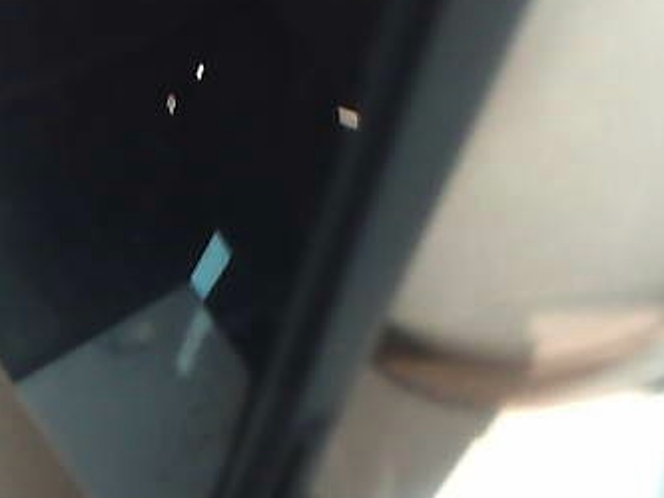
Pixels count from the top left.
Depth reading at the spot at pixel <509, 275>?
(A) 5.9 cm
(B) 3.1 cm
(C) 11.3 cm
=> C
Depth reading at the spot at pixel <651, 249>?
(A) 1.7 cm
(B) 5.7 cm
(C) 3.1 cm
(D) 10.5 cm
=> D
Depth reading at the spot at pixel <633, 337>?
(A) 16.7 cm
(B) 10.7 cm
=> B
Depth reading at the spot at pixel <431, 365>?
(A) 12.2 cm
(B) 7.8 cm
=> A
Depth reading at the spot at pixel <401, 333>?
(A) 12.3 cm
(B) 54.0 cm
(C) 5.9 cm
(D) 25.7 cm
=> A
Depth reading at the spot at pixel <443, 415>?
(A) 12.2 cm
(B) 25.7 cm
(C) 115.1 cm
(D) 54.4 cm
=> A
